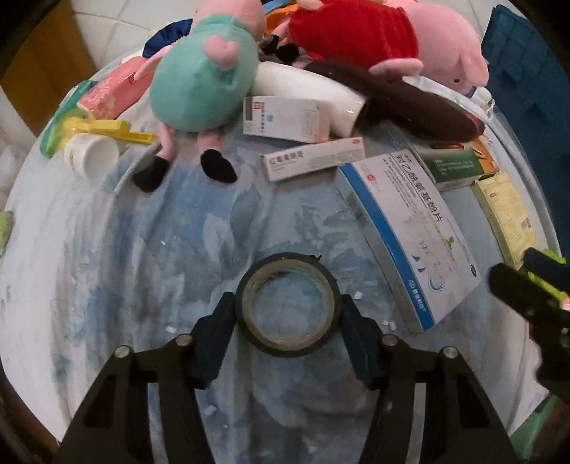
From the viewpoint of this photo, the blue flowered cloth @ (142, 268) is 5.0 in away.
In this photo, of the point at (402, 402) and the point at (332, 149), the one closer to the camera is the point at (402, 402).
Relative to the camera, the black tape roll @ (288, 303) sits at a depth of 4.8 in.
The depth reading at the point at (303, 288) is 4.9 in.
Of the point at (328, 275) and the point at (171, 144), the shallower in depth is the point at (328, 275).
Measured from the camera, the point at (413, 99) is 4.2 in away.
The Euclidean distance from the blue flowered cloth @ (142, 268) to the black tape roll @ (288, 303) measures 4.0 in.
